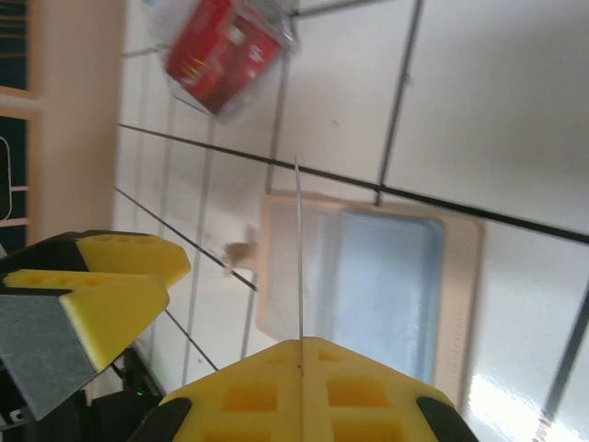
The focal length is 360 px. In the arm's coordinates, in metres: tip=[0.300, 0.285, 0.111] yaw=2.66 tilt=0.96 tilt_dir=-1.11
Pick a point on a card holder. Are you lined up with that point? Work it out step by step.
Card holder: pixel (368, 285)
Where the gripper would land if lowered vertically: (472, 307)
Offset right in the image ≈ -0.052 m
Offset up in the image ≈ 0.006 m
Image right, in the arm's axes = (cos(yaw), sin(yaw)) = (cos(2.66), sin(2.66)) = (-0.886, 0.463)
Image up, in the arm's axes = (-sin(yaw), cos(yaw)) = (-0.463, -0.886)
Move = offset right * image right + offset up * image up = -0.052 * (-0.886, 0.463) + 0.006 * (-0.463, -0.886) = (0.043, -0.029) m
New position = tip + move = (0.300, 0.285) + (0.043, -0.029) = (0.343, 0.256) m
Length of the move = sqrt(0.043^2 + (-0.029)^2) = 0.052 m
Lined up (within 0.02 m)? 0.052 >= 0.02, so no
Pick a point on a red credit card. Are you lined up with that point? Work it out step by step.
Red credit card: pixel (220, 52)
Where the gripper would land if lowered vertically: (472, 307)
Offset right in the image ≈ -0.151 m
Offset up in the image ≈ 0.163 m
Image right, in the arm's axes = (cos(yaw), sin(yaw)) = (cos(2.66), sin(2.66)) = (-0.886, 0.463)
Image up, in the arm's axes = (-sin(yaw), cos(yaw)) = (-0.463, -0.886)
Move = offset right * image right + offset up * image up = -0.151 * (-0.886, 0.463) + 0.163 * (-0.463, -0.886) = (0.058, -0.214) m
New position = tip + move = (0.300, 0.285) + (0.058, -0.214) = (0.358, 0.071) m
Length of the move = sqrt(0.058^2 + (-0.214)^2) = 0.222 m
Lined up (within 0.02 m)? 0.222 >= 0.02, so no
